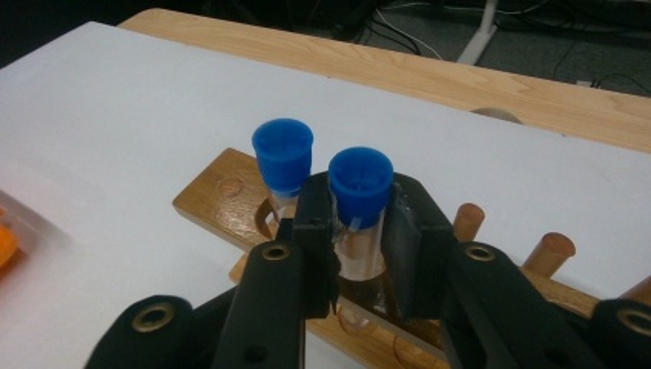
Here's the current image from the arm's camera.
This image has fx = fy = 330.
Which has more distance from the camera: point (607, 109) or point (493, 23)? Reply in plain English. Answer: From the camera's viewpoint, the farther of point (493, 23) and point (607, 109) is point (493, 23).
How far does point (363, 105) sit from point (263, 51)? Use millimeters. Reply in plain English. Answer: The straight-line distance between point (263, 51) and point (363, 105) is 186 mm.
Judging by depth only, is point (275, 326) nearer to the viewer than point (470, 88)? Answer: Yes.
In this image, is point (363, 105) over 400 mm away from the camera? Answer: No.
What's the camera depth reading for point (263, 51)? Use millimeters. Reply in plain English. Answer: From the viewpoint of this photo, point (263, 51) is 410 mm away.
Can you estimate how far point (275, 326) is from point (470, 88)? Use millimeters. Reply in plain English. Answer: Taking depth into account, point (470, 88) and point (275, 326) are 329 mm apart.
Find the distance between point (367, 51) and the camera. Use millimeters. Reply in plain English. Answer: Relative to the camera, point (367, 51) sits at a depth of 384 mm.
